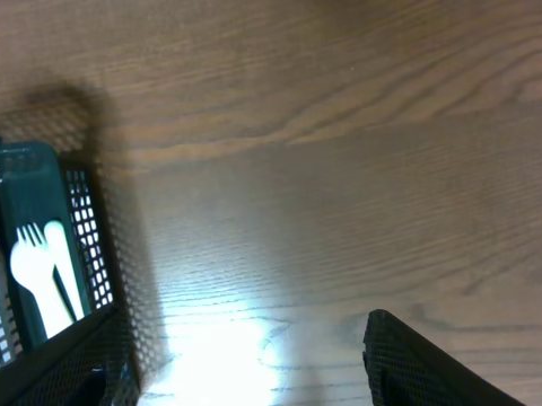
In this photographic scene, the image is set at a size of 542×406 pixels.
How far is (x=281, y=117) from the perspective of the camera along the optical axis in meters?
0.360

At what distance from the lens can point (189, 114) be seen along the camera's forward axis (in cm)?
35.8

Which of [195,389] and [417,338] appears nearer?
[417,338]

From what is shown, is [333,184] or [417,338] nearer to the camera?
[417,338]

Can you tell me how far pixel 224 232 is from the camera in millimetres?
369

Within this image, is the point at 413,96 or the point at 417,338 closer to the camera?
the point at 417,338

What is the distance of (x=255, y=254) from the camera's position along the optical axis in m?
0.372

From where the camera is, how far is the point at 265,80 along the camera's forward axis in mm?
357

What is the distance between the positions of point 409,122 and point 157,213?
0.264 meters

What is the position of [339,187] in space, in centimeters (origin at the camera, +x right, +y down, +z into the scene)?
(6.7, -1.5, 36.7)

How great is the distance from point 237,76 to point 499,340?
37.2 centimetres

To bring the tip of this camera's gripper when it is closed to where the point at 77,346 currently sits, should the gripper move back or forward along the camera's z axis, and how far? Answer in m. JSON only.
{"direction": "back", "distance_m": 0.028}

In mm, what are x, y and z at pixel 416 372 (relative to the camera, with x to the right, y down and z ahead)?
(27, 32, 71)

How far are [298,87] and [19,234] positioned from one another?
31.8 centimetres

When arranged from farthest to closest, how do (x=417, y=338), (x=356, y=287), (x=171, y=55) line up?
1. (x=356, y=287)
2. (x=171, y=55)
3. (x=417, y=338)

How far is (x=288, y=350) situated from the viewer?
1.251 feet

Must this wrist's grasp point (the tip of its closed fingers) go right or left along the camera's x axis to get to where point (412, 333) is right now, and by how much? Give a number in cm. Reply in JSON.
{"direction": "right", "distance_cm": 3.7}

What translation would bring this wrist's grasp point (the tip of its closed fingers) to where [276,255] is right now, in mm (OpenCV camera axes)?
(12, 19, 278)

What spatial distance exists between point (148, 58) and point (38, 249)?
0.223 metres

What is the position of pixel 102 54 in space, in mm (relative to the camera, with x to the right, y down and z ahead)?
(-168, -148, 351)

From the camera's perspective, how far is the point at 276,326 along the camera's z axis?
37.9 centimetres

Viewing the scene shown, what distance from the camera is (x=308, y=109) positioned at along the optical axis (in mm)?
360

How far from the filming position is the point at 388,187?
368 mm

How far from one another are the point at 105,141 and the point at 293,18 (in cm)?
22.1

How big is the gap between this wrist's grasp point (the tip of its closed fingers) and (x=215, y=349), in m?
0.313

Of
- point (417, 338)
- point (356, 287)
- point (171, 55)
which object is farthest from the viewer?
point (356, 287)

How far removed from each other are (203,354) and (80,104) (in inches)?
11.31
